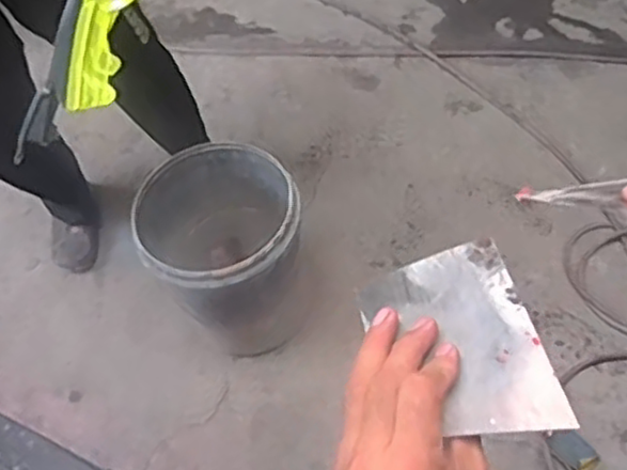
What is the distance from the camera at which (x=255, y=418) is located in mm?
1490

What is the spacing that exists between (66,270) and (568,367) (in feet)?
3.57

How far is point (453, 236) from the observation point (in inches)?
63.68

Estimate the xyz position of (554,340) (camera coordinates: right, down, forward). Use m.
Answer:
(0.478, 0.208, 1.437)

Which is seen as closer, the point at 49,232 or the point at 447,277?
the point at 447,277

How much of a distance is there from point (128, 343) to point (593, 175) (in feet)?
3.58

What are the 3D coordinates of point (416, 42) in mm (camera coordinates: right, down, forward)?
(277, -521, 1974)

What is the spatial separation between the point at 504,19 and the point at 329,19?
482 mm

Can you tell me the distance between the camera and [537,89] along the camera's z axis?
181.0 centimetres

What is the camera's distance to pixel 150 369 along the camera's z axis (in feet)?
5.11

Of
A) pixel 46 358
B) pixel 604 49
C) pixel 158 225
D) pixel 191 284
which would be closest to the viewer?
pixel 191 284

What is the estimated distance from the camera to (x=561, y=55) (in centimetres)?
188.8

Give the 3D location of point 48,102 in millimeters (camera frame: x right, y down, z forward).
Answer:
(-328, -165, 938)

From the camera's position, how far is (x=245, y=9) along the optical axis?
6.944ft

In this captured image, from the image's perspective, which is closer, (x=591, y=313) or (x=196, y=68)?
(x=591, y=313)

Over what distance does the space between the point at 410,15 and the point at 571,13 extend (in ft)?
1.44

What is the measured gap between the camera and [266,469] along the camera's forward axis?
4.730 ft

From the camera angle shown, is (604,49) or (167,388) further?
(604,49)

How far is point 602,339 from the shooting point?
1.42 m

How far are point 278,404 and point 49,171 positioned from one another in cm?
68.8

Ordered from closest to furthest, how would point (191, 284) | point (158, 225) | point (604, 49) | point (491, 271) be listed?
point (491, 271), point (191, 284), point (158, 225), point (604, 49)

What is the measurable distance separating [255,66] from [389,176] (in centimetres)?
50.3

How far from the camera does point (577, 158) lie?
169.1 centimetres
